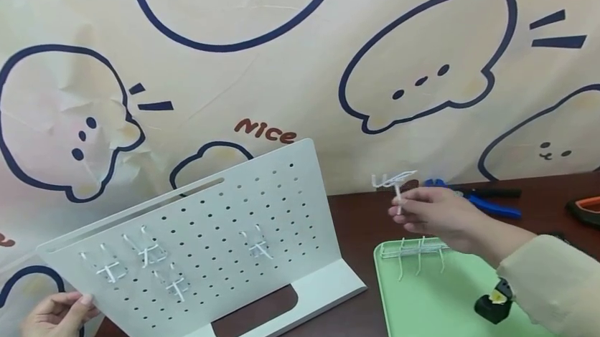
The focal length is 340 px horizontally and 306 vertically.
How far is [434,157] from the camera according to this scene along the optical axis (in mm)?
687

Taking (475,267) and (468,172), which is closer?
(475,267)

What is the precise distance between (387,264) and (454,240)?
7.47 inches

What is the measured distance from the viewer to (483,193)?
2.191 ft

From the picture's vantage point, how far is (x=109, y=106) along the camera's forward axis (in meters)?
0.588

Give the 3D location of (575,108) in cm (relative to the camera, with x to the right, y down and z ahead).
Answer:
(45.2, -10.7, 59.2)

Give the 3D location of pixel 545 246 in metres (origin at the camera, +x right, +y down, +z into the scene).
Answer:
(0.235, 0.083, 0.328)

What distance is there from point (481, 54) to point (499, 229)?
33.5cm

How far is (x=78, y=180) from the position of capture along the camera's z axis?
0.538m

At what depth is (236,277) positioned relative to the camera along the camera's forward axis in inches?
20.07

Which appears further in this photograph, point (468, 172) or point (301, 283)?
point (468, 172)

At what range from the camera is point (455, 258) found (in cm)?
55.4

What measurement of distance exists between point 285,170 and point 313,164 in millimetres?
42

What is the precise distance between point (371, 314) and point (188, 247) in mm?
300

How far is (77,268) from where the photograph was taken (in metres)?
0.383

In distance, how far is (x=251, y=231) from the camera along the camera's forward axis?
48.3 cm

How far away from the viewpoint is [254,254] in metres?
0.503

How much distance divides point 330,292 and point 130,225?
1.063 feet

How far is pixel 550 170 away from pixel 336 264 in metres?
0.474

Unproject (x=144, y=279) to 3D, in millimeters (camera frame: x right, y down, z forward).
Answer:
(-208, 165, 438)
